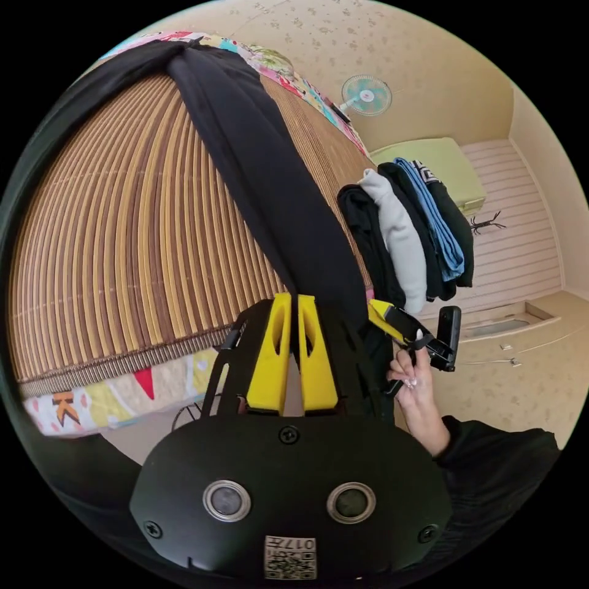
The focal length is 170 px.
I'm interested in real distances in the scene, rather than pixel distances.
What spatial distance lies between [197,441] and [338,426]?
1.86 inches

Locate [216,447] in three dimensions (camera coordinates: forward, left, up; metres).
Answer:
(0.039, 0.026, -0.047)

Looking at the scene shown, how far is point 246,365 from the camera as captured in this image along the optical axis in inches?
2.90

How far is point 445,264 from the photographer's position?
31.6cm

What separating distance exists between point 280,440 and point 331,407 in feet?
0.081

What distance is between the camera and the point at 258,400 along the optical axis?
6.1cm

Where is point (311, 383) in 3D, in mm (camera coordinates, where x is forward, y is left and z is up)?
(69, -5, -35)

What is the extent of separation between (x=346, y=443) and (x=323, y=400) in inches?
0.83

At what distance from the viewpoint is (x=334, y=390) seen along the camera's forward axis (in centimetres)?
6.6

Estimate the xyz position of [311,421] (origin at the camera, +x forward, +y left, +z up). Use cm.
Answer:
(4.9, -0.4, -4.0)

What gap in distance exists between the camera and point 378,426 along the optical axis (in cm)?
4.6

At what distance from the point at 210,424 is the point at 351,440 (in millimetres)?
48

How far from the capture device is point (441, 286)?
337 millimetres

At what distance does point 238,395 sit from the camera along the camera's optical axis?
0.203ft

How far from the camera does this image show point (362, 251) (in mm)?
327

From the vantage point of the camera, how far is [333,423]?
48 millimetres
